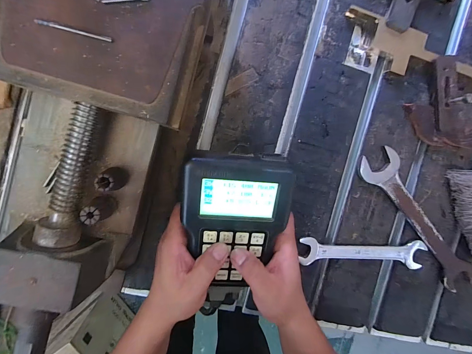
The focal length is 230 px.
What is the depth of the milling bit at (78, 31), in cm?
15.9
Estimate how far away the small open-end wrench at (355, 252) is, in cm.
31.8
